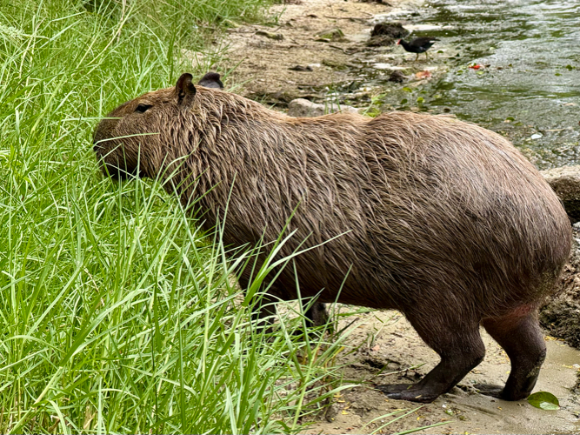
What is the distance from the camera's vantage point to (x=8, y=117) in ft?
12.3

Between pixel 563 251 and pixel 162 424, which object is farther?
pixel 563 251

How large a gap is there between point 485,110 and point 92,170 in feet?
15.9

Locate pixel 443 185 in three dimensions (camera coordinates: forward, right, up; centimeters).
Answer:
(337, 71, 15)

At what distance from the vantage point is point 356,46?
35.1 feet

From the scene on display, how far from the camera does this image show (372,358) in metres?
3.93

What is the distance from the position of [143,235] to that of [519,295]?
5.89ft

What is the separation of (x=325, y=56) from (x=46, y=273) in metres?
7.87

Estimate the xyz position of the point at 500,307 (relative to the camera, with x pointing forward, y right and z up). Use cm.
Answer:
(347, 101, -43)

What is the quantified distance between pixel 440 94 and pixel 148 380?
21.3 feet

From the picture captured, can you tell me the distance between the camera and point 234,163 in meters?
3.69

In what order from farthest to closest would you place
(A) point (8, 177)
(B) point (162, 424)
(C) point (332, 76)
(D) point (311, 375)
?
(C) point (332, 76), (A) point (8, 177), (D) point (311, 375), (B) point (162, 424)

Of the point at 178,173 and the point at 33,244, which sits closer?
the point at 33,244

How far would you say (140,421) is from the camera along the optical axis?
7.38 ft

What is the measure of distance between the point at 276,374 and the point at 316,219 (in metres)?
1.13

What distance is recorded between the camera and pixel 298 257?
355 cm

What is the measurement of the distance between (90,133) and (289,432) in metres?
2.76

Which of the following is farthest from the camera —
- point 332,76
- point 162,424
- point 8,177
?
point 332,76

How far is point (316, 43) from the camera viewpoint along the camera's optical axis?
10540mm

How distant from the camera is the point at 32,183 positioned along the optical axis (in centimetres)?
320

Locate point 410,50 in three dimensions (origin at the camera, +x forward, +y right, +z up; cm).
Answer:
(969, 160, 222)

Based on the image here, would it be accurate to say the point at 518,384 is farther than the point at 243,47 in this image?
No

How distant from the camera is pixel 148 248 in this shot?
3125 mm
